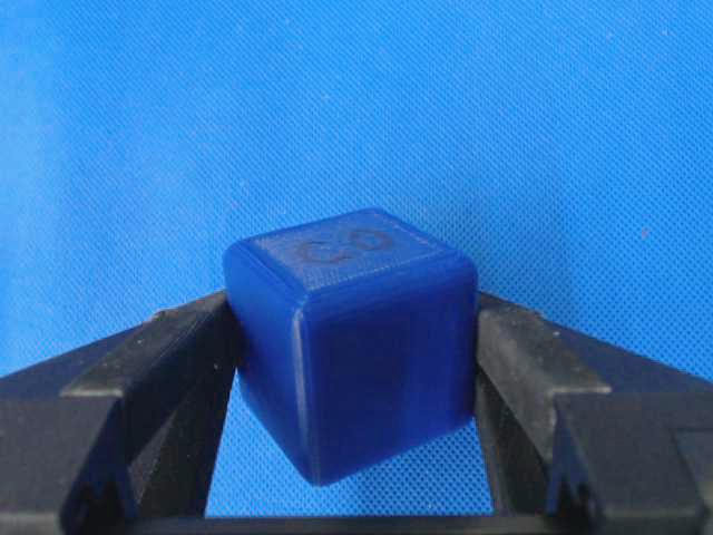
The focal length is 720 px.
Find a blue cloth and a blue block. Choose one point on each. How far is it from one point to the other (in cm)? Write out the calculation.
Blue cloth: at (500, 134), depth ≈ 19.7 cm
Blue block: at (351, 340), depth ≈ 11.8 cm
Gap in the image plane ≈ 6.4 cm
Depth gap = 19.7 - 11.8 = 7.9 cm
Straight-line distance = sqrt(gap in the image plane^2 + depth gap^2) = sqrt(6.4^2 + 7.9^2) = 10.2 cm
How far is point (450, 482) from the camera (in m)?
0.178
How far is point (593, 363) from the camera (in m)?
0.103
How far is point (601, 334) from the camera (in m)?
0.182
